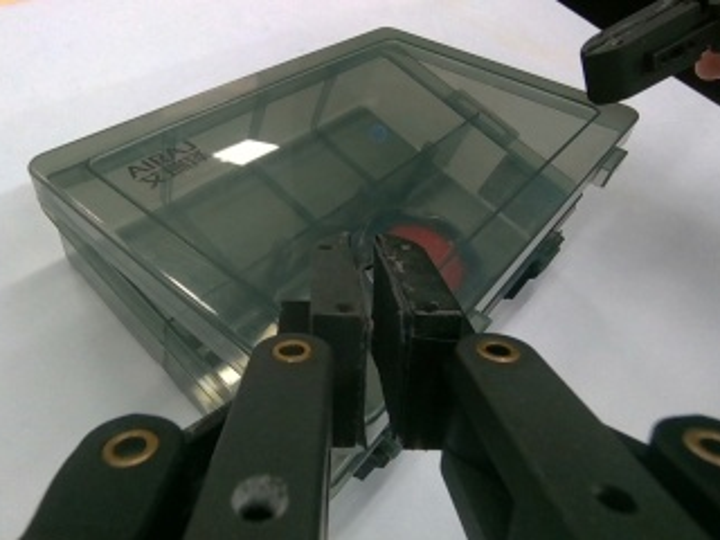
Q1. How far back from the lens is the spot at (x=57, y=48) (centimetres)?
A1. Looks like 24 centimetres.

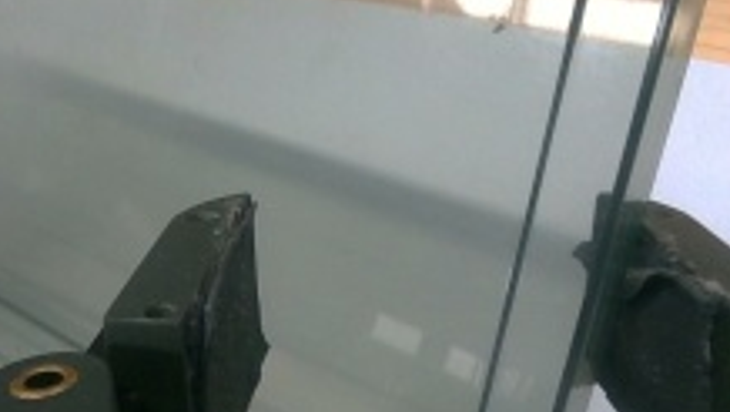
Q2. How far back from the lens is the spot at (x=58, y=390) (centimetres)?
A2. Looks like 7 centimetres.

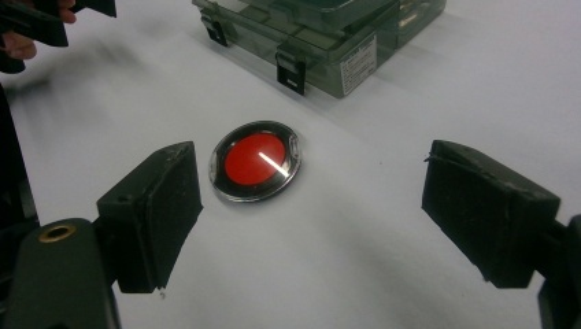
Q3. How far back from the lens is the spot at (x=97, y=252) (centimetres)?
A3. Looks like 6 centimetres.

